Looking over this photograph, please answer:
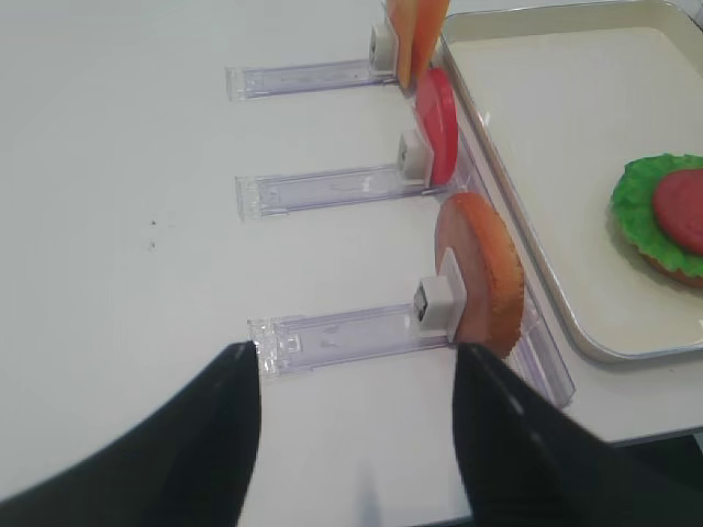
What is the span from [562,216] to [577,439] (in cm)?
35.4

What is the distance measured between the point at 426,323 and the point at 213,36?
372 mm

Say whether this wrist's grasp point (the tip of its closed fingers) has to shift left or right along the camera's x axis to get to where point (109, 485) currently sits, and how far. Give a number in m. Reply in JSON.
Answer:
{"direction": "left", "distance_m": 0.030}

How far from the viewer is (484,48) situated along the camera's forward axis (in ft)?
1.726

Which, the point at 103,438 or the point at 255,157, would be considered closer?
the point at 103,438

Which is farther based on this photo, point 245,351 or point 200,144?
point 200,144

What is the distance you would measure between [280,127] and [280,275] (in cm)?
14.9

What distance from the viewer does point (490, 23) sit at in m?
0.525

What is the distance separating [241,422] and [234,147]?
1.211ft

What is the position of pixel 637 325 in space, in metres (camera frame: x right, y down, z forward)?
(0.186, 0.056, 0.355)

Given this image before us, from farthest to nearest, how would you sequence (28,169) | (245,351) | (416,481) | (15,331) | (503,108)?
(503,108) → (28,169) → (15,331) → (416,481) → (245,351)

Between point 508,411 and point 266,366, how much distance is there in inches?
10.41

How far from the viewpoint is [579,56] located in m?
0.516

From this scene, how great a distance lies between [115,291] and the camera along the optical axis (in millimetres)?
364

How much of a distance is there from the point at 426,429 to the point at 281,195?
202mm

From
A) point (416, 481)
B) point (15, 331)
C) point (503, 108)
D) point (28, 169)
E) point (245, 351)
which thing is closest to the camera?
point (245, 351)

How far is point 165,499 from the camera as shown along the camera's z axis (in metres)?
0.065

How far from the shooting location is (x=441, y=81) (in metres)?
0.368

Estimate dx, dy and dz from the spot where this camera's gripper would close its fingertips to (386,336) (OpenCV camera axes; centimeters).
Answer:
(2.0, 3.4, 22.6)

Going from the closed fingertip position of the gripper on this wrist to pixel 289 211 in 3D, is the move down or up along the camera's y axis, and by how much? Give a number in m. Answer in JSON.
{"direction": "up", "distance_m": 0.050}

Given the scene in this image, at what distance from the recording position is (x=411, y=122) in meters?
0.466

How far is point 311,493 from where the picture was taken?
0.293 meters

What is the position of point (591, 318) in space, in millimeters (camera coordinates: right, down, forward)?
(158, 52, 358)

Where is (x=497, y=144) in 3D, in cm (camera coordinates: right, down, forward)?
(12.1, -8.0, 45.2)

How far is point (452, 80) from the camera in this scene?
19.35 inches

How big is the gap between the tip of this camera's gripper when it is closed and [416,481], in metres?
0.207

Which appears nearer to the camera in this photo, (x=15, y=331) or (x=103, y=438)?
(x=103, y=438)
